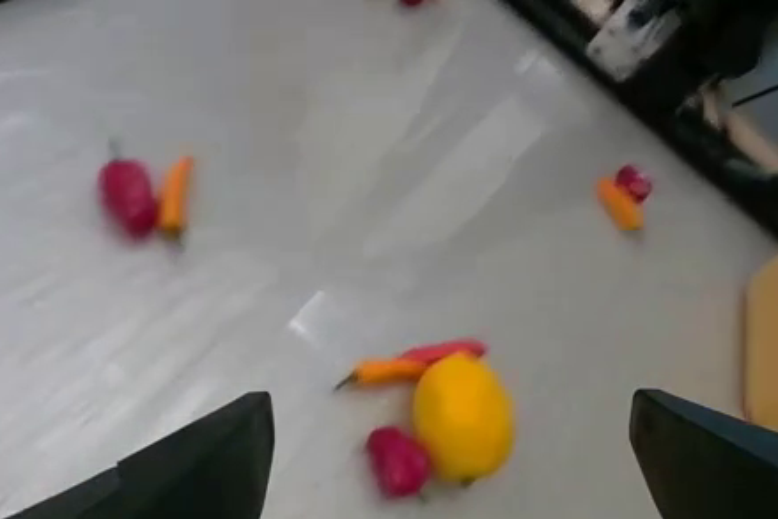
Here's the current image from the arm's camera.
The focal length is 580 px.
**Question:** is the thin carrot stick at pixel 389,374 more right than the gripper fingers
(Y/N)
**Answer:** N

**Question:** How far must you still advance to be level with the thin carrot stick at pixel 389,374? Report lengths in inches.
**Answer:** I'd say 7.5 inches.

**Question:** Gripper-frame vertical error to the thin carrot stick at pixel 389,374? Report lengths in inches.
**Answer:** You'd move 3.1 inches down.

